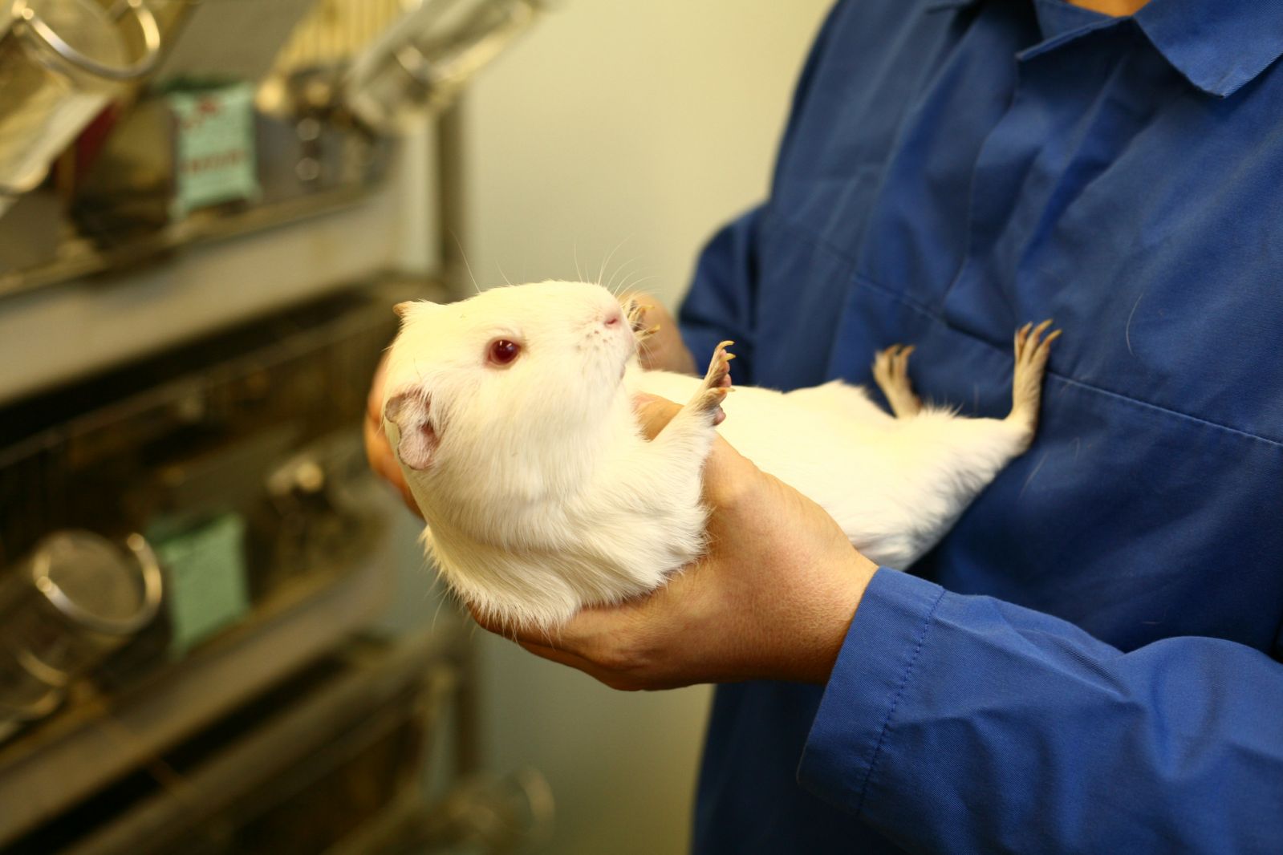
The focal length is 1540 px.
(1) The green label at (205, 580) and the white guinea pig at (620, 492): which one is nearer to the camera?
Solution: The white guinea pig.
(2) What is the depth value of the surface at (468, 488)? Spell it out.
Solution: Sixty-two centimetres.
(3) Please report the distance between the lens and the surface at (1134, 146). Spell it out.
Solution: Sixty-one centimetres.
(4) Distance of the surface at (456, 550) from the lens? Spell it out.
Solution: Sixty-four centimetres.
